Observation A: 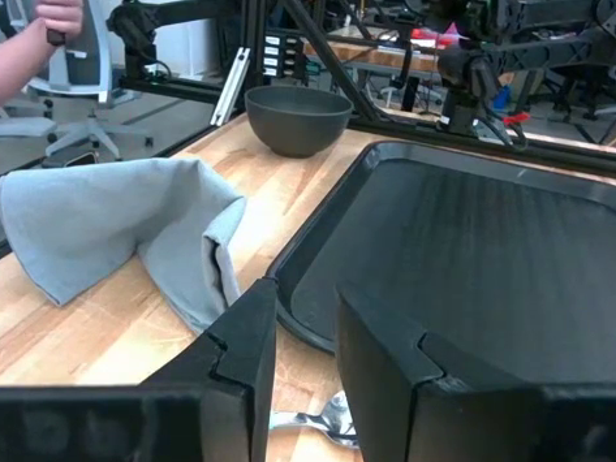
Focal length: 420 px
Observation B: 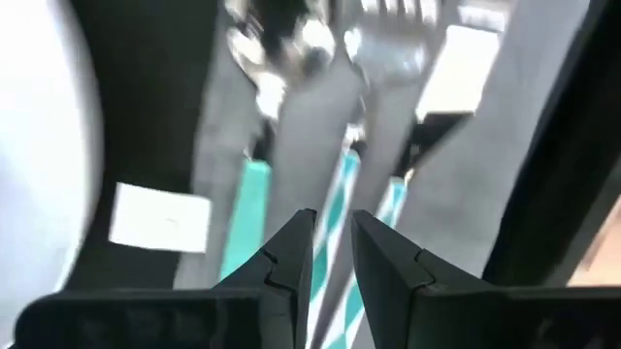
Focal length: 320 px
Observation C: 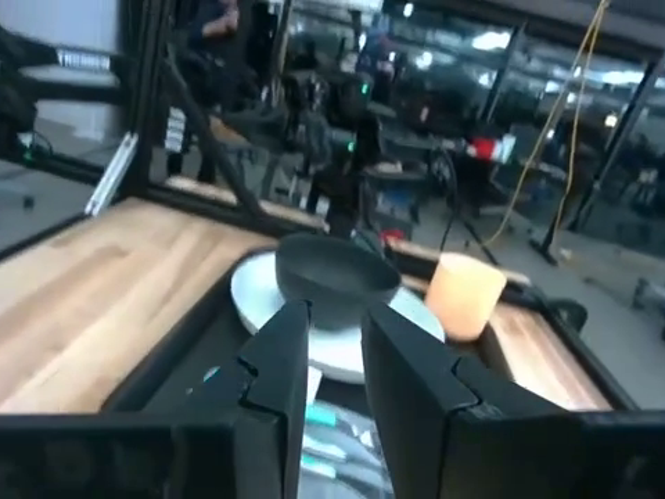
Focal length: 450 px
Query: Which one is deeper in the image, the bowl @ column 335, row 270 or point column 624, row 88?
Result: point column 624, row 88
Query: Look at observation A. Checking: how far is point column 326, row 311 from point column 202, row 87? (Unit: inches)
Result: 24.9
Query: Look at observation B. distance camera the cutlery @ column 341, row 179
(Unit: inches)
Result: 5.1
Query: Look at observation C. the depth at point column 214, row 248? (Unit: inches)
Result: 25.9
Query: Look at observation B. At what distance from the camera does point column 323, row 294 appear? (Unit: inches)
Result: 5.4
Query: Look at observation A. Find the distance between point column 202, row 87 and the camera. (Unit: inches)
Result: 31.8
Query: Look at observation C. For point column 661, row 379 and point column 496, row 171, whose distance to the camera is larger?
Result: point column 496, row 171
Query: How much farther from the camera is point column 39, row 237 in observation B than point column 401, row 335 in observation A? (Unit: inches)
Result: 2.5
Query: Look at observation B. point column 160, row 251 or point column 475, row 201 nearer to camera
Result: point column 475, row 201
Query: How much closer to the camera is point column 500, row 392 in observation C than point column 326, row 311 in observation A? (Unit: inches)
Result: 10.1
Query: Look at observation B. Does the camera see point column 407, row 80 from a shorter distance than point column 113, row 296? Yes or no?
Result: no
